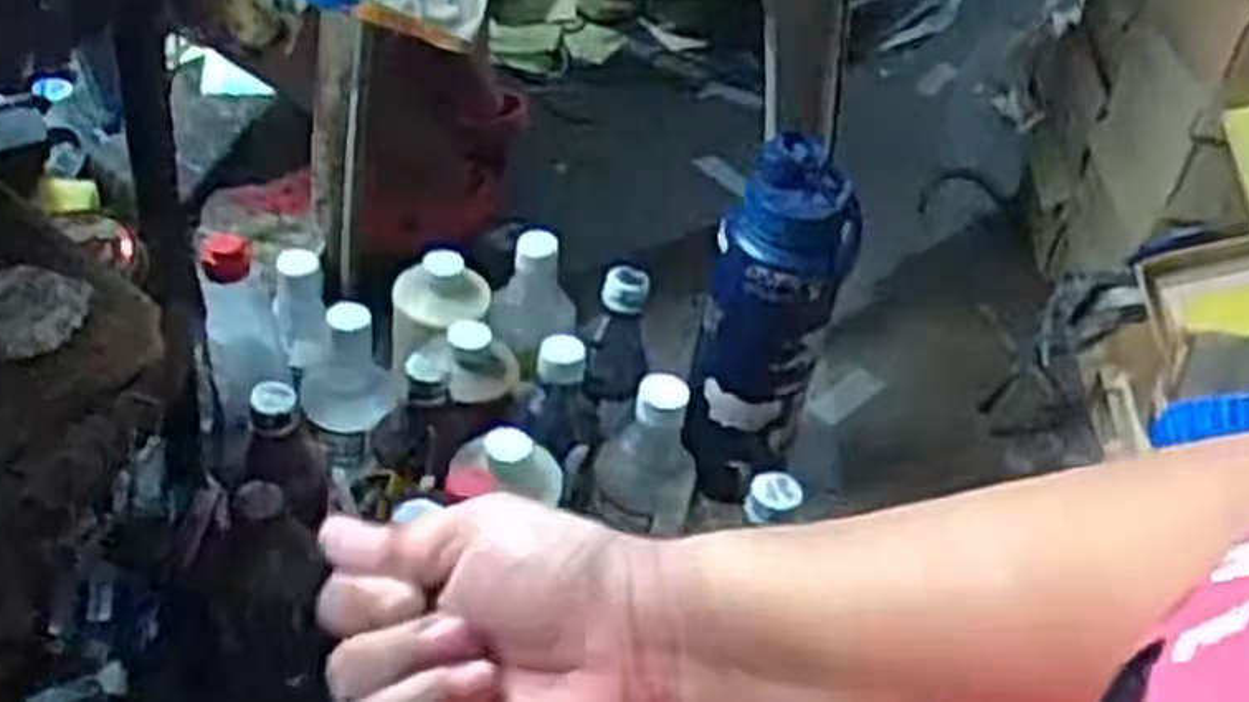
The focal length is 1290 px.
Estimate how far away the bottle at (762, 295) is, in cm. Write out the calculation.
Edges: (822, 144), (703, 496)
True span ≈ 27.5 cm
Span in the image = √((822 - 703)² + (496 - 144)²) = 372 px
Distance = focal length × true span / span in the image = 1290 × 27.5 / 372 = 95.4 cm
